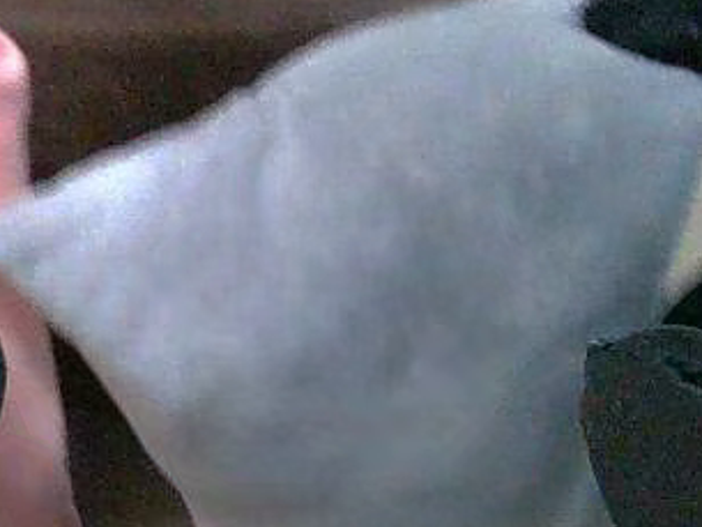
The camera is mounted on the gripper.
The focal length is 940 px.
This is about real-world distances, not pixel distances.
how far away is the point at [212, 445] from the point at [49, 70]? approximately 0.168m
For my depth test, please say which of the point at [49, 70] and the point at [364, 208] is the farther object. the point at [49, 70]
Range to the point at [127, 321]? approximately 0.322m
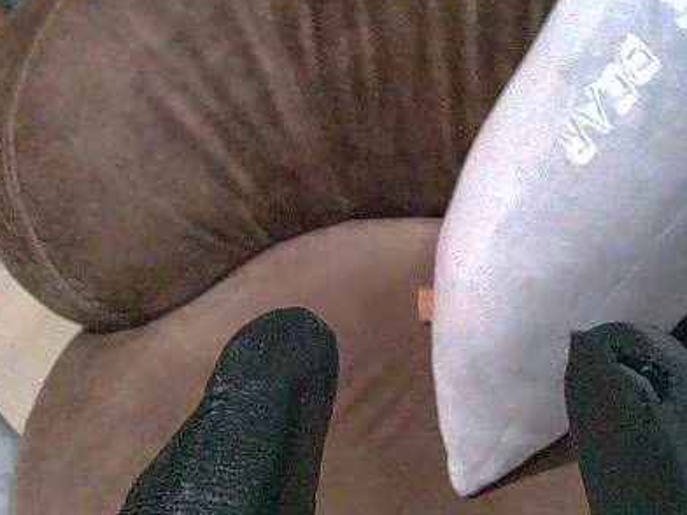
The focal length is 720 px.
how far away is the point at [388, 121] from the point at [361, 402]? approximately 0.271m
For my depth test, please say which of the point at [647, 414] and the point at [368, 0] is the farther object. the point at [368, 0]
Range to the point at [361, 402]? approximately 0.540m
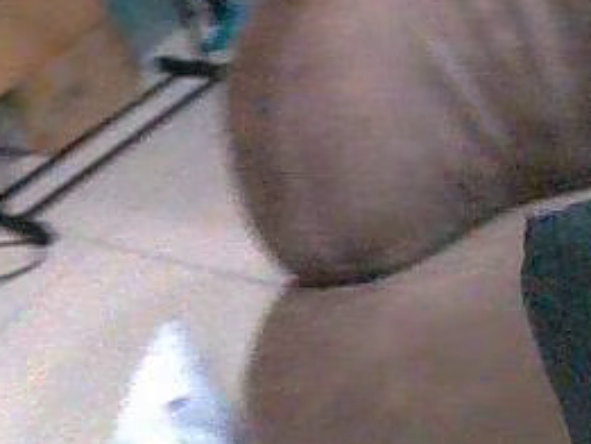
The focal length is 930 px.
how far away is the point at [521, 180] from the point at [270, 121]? approximately 0.258m
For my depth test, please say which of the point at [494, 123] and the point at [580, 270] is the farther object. the point at [494, 123]
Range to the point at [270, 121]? approximately 0.816m
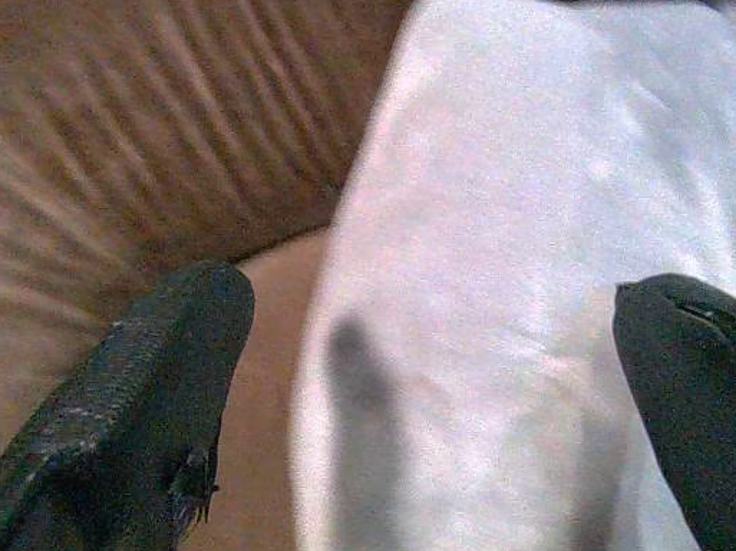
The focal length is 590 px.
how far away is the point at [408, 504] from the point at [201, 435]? approximately 0.066m
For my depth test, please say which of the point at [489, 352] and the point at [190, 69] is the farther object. the point at [190, 69]
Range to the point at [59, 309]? approximately 0.601m
